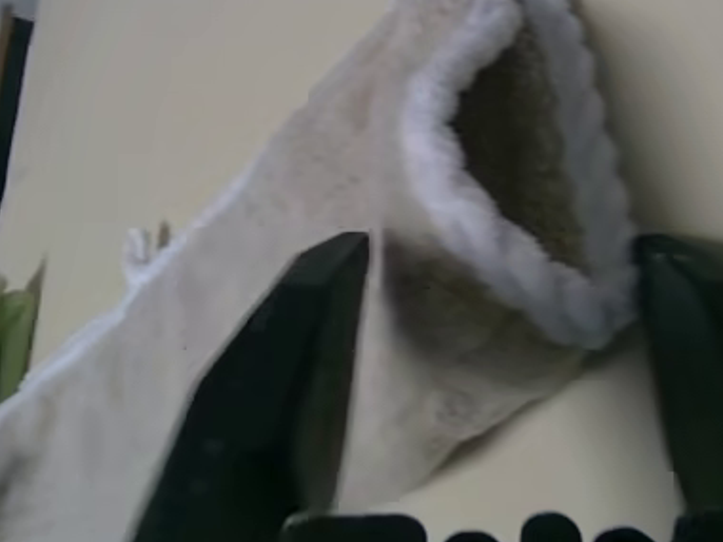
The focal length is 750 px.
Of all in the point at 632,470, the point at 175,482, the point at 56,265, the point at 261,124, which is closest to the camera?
the point at 175,482

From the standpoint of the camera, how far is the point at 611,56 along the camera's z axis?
0.136 meters

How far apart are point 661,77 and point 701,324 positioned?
0.175 feet

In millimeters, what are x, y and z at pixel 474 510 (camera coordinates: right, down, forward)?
(23, 47, 150)

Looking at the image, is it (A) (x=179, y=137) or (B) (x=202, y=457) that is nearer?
(B) (x=202, y=457)

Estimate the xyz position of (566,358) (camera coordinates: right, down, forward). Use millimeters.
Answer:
(36, 15, 129)

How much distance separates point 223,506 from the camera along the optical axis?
3.06 inches

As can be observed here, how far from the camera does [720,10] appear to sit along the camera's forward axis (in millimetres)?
117

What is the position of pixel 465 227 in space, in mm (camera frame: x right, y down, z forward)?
(17, -7, 119)

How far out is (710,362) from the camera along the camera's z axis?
0.090 metres

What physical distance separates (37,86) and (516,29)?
90.0 cm

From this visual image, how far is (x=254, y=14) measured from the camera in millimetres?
312

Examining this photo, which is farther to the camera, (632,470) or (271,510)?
(632,470)

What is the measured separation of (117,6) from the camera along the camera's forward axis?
22.91 inches

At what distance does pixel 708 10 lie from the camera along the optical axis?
0.118 m

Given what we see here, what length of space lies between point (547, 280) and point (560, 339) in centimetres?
1.2

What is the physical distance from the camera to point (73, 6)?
78.6 cm

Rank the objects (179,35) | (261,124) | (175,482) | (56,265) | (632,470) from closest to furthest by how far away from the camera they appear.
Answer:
(175,482) → (632,470) → (261,124) → (179,35) → (56,265)

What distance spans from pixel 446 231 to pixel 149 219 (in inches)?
11.30

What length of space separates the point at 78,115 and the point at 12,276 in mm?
212

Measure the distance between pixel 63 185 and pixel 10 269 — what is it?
20.7cm

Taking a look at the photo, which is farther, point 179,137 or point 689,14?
point 179,137

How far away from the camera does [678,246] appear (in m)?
0.112
